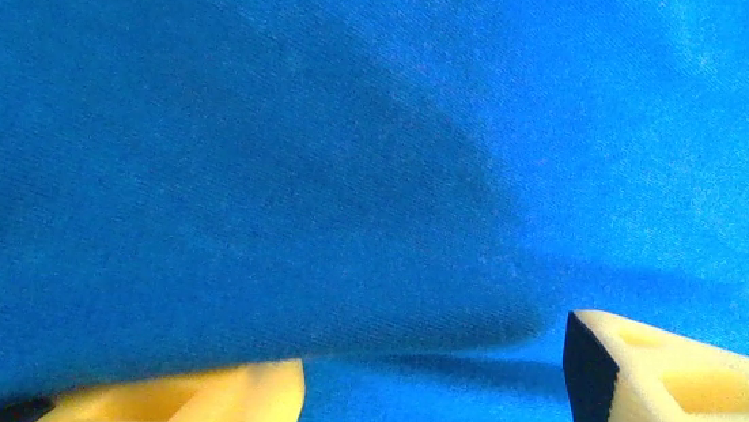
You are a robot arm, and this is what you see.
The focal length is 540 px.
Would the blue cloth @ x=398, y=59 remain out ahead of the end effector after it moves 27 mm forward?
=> no
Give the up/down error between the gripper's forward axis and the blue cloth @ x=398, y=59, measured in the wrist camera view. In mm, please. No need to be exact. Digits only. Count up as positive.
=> 46
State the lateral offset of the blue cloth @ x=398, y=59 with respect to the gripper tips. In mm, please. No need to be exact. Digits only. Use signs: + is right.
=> -4
